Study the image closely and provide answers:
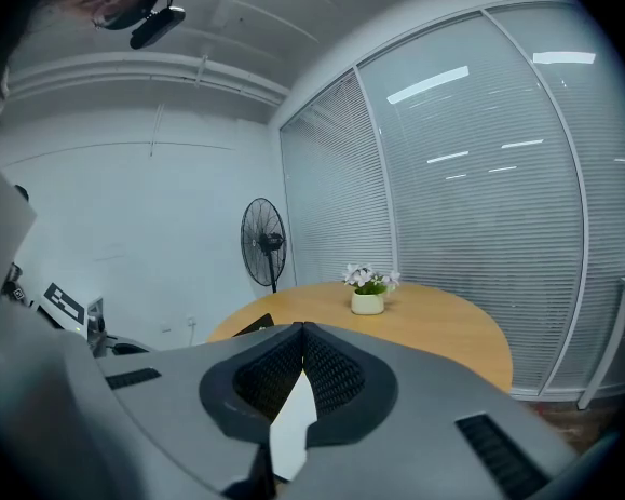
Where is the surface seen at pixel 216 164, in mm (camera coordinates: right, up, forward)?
(-1011, 900, 1426)

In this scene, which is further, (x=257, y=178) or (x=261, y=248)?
(x=257, y=178)

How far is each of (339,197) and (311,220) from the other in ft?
1.21

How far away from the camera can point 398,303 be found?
2.061 feet

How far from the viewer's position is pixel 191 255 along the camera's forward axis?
130.7 centimetres

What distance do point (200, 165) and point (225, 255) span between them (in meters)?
0.97

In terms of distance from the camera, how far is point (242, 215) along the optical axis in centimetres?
160.9

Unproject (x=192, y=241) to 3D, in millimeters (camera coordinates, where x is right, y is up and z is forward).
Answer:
(-1129, 73, 1311)

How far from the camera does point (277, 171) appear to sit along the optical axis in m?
1.74

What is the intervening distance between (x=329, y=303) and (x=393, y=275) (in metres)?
0.30

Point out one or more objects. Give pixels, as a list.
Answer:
- white page (295, 419)

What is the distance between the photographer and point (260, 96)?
1370mm

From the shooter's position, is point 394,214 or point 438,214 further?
point 394,214

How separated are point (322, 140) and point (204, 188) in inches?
48.20

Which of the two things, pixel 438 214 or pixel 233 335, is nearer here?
pixel 233 335

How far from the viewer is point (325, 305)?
2.340ft

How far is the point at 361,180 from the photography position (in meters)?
1.07

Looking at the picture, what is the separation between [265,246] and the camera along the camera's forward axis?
140.9 centimetres
